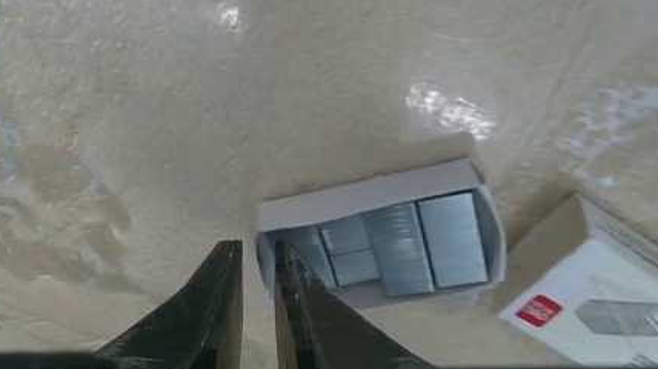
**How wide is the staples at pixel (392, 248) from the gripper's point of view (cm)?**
Roughly 1.2 cm.

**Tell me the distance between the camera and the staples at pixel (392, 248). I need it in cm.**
Roughly 15.4 cm.

